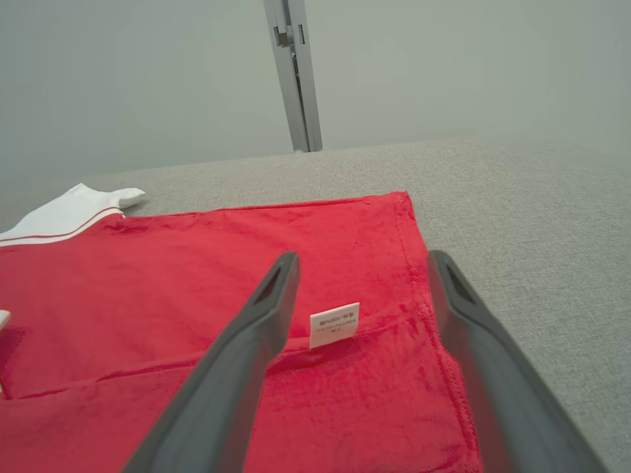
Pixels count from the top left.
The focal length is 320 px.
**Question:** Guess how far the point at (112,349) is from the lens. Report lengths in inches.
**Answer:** Roughly 8.7 inches.

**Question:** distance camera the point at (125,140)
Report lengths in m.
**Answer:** Somewhere near 0.829 meters.

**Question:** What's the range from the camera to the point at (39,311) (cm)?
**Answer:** I'd estimate 25.7 centimeters.

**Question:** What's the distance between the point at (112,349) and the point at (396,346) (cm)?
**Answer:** Roughly 18.1 centimeters in a straight line.

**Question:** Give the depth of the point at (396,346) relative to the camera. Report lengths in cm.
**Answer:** About 18.5 centimeters.

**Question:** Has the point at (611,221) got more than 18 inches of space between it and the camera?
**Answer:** No.

